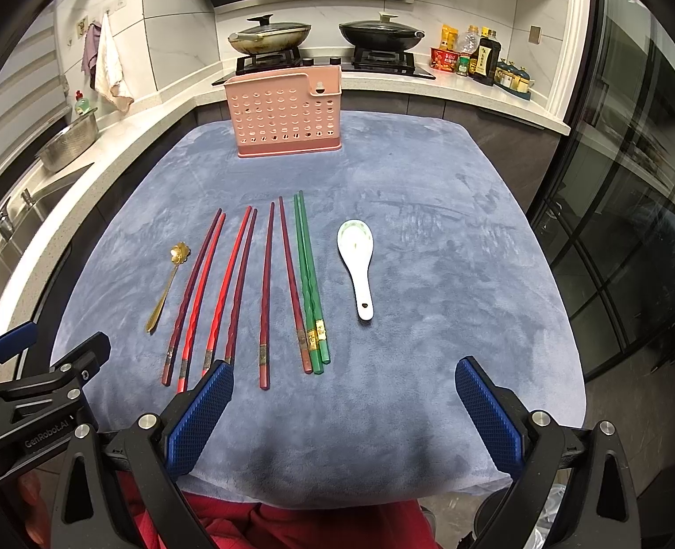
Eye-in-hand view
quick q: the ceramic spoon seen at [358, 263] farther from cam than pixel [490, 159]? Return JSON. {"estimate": false}
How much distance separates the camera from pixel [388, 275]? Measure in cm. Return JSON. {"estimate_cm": 28.1}
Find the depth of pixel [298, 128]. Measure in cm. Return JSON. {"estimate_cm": 40.6}
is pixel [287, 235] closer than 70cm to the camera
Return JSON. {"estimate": true}
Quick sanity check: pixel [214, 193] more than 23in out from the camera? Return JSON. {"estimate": false}
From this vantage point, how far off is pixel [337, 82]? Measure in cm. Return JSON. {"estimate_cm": 38.4}
